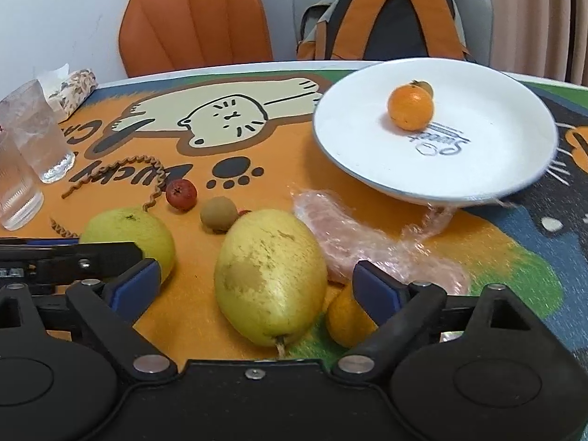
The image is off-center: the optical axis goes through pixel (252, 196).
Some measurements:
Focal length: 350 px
[request] What is the position of the big yellow pear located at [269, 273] expressed in the camera frame? Axes: x forward, y left, z up. Answer in millimeters.
[reply] (159, -7, -44)
